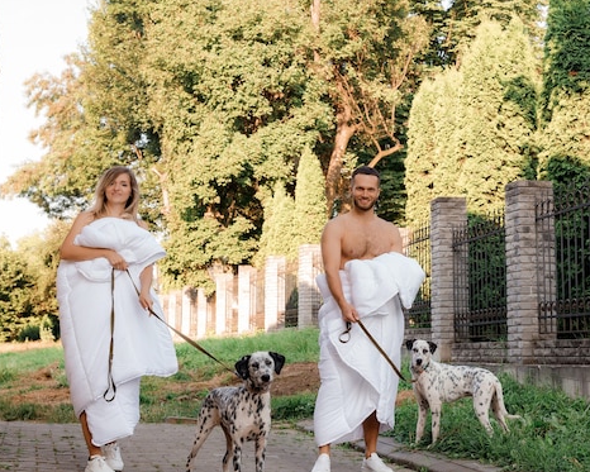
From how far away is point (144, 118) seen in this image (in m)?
38.1

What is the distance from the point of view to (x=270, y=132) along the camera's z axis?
33.7 metres

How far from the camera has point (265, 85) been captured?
1317 inches

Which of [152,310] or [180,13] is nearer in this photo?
[152,310]

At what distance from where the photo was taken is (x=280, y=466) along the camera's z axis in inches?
314

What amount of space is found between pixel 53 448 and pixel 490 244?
800cm

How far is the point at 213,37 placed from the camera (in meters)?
33.7

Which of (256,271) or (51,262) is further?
(51,262)

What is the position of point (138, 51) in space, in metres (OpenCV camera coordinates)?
(-6.16, -7.29, 38.37)

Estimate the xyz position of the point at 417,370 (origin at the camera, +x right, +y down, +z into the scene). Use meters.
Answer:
(1.05, 1.16, 8.34)

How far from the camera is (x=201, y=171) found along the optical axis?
1306 inches

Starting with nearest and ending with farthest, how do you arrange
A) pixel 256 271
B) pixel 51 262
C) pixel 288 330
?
pixel 288 330, pixel 256 271, pixel 51 262

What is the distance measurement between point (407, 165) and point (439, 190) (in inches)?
194

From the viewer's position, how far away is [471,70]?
25094 millimetres

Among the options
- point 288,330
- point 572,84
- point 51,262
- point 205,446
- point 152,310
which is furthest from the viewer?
point 51,262

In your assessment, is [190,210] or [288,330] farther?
[190,210]

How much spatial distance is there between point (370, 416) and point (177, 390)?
10152 millimetres

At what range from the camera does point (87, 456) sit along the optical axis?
833cm

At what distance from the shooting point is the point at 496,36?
25.4 meters

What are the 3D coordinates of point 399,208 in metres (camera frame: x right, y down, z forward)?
(4.10, -1.09, 38.04)

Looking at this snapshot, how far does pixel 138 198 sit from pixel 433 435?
10.7 ft

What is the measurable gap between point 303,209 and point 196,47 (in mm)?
7067

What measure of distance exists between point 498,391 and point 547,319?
461cm
